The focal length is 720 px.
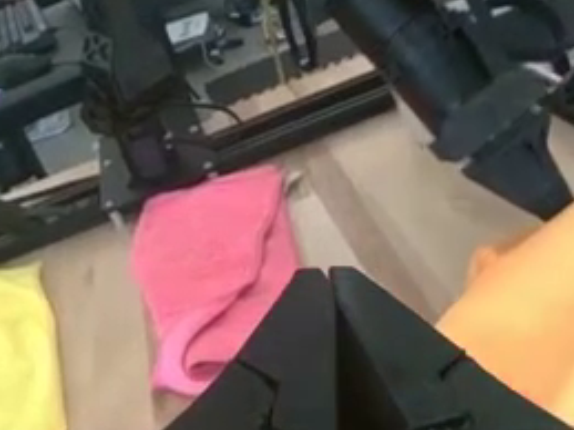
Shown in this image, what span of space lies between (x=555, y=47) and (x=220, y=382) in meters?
0.40

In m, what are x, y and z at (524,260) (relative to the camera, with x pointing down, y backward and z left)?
(0.024, -0.405, -0.130)

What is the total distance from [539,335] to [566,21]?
0.18 meters

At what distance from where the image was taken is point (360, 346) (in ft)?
0.26

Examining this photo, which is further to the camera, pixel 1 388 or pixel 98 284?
pixel 98 284

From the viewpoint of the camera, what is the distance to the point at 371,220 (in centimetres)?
60.8

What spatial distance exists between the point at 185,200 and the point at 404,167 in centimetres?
21.1

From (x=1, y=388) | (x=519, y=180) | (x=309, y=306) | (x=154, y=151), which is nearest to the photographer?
(x=309, y=306)

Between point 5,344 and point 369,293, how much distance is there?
21.94 inches

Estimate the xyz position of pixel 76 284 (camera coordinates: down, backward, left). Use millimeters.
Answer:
(64, -658, 194)

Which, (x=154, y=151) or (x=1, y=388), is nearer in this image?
(x=1, y=388)

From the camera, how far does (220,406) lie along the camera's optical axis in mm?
65

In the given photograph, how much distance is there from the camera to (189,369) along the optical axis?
0.49 m

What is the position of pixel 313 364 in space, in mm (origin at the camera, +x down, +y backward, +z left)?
(15, -76, -3)

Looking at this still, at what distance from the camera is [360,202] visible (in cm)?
63.3

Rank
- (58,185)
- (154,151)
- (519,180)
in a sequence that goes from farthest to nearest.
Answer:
(58,185)
(154,151)
(519,180)

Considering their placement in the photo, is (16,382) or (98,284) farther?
(98,284)

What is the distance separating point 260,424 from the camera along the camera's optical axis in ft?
0.20

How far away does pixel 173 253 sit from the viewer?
63.3 cm

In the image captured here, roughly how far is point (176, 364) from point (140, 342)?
0.256ft

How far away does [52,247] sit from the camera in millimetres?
735

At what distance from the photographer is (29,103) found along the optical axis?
1027 mm

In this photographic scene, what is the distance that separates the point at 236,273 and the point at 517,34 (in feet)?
0.92
